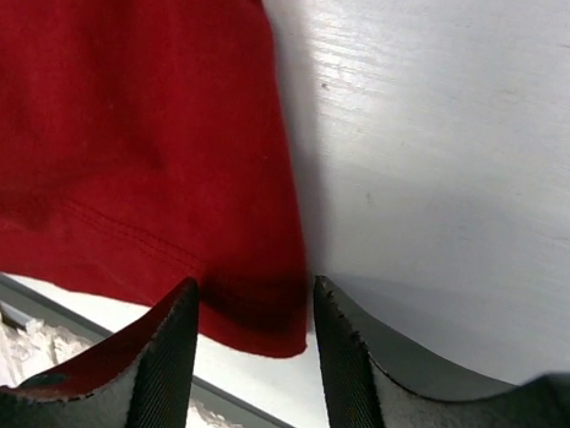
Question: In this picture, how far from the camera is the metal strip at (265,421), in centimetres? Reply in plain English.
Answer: The range from the camera to the metal strip at (265,421) is 19.1 cm.

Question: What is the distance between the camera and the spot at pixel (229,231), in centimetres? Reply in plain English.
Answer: The spot at pixel (229,231) lies at roughly 14.1 cm from the camera.

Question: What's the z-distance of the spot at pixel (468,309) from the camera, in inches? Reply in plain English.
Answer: The camera is separated from the spot at pixel (468,309) by 5.1 in.

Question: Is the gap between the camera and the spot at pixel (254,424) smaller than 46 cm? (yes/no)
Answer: Yes.

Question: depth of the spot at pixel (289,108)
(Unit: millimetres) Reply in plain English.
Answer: Relative to the camera, the spot at pixel (289,108) sits at a depth of 128 mm.

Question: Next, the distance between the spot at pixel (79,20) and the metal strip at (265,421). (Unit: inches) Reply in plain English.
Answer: The spot at pixel (79,20) and the metal strip at (265,421) are 6.2 in apart.

